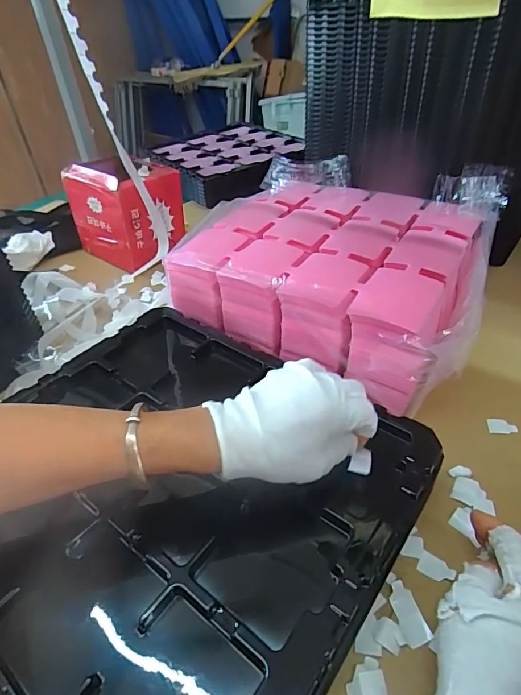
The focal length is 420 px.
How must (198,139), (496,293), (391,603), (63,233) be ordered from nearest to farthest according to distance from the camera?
(391,603) < (496,293) < (63,233) < (198,139)

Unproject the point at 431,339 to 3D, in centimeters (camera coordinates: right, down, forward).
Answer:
(15.0, -0.7, 36.9)

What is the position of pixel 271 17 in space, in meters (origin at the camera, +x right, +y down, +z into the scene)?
(0.054, -1.590, 2.030)

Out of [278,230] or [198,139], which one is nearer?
[278,230]

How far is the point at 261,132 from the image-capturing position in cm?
107.0

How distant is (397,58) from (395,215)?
222 millimetres

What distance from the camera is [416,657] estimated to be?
0.929 ft

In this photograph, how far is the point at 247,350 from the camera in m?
0.461

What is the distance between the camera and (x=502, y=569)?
264mm

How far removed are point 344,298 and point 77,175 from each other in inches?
19.91

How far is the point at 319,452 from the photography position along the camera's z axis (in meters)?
0.290

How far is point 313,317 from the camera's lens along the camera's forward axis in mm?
435

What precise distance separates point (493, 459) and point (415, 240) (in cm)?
24.7

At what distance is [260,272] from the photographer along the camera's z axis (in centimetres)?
46.3

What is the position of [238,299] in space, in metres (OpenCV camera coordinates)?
(-0.026, -0.055, 0.480)

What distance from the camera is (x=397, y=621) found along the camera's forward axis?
0.983ft

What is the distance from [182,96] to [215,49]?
12.20 inches

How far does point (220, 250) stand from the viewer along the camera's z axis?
51.1cm

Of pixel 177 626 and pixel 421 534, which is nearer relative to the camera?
pixel 177 626

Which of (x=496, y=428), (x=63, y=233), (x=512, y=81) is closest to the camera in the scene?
(x=496, y=428)

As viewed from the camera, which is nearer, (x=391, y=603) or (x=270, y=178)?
(x=391, y=603)

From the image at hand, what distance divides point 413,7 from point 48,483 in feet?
1.174

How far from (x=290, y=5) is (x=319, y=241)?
1994mm
